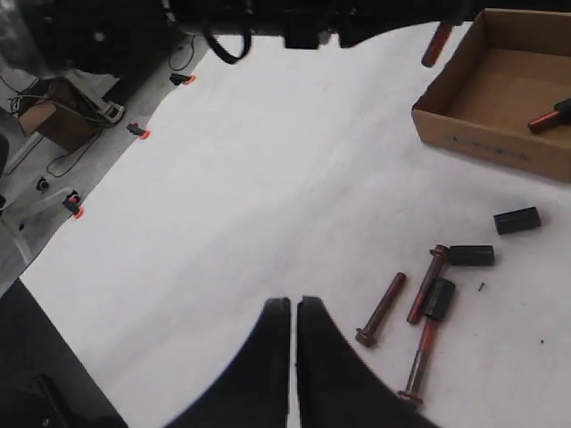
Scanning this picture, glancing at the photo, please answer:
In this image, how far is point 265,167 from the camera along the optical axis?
0.572m

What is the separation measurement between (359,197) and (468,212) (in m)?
0.114

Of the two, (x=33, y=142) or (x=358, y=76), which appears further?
(x=33, y=142)

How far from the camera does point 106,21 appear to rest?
0.275 metres

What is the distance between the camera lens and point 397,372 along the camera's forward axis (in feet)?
1.201

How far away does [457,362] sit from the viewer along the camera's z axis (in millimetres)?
350

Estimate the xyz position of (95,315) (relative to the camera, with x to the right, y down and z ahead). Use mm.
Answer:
(-255, 156, 575)

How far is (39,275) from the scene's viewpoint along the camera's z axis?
682 mm

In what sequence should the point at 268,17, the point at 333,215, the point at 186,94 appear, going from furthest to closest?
the point at 186,94 → the point at 333,215 → the point at 268,17

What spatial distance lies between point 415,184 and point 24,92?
2.238 m

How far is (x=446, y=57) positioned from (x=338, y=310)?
12.74 inches

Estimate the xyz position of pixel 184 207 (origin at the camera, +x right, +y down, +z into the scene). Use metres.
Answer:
(-0.148, 0.016, 0.606)

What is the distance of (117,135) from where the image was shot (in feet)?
7.210

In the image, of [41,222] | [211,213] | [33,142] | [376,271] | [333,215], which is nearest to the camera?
[376,271]

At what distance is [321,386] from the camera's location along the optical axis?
7.8cm

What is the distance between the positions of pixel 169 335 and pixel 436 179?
13.32 inches

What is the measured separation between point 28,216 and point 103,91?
713 millimetres

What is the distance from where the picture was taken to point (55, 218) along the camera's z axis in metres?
2.095

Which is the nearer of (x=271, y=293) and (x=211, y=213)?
(x=271, y=293)

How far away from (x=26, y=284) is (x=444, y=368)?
629 millimetres

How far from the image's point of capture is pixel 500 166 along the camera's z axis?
0.420 meters

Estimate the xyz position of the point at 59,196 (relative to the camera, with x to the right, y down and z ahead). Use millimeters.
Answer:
(-1115, 6, 2125)

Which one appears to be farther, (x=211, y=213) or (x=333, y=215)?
(x=211, y=213)
